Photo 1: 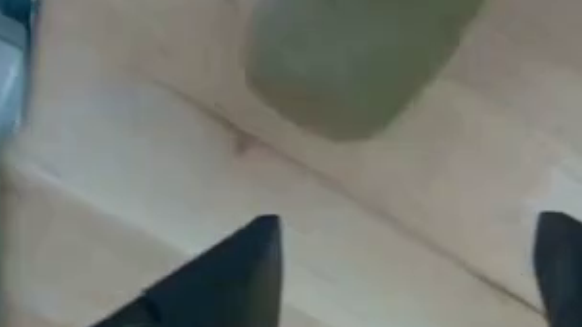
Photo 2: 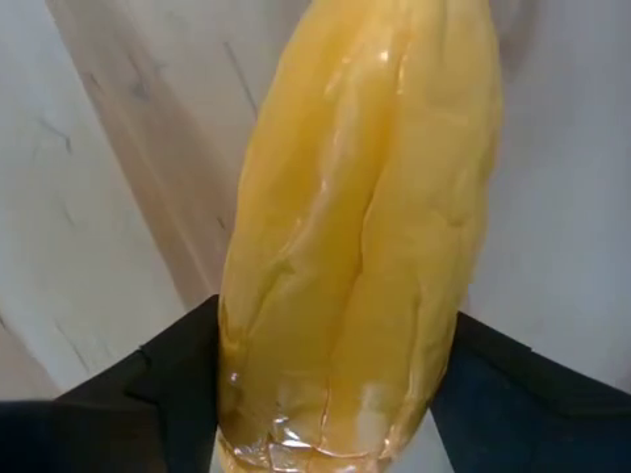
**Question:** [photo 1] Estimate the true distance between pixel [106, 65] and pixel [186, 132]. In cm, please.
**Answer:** 3

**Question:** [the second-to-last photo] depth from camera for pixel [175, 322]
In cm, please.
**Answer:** 7

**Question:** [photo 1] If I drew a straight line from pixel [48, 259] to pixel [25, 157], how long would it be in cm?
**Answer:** 3

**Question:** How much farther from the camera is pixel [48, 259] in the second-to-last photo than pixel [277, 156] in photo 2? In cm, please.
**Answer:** 14

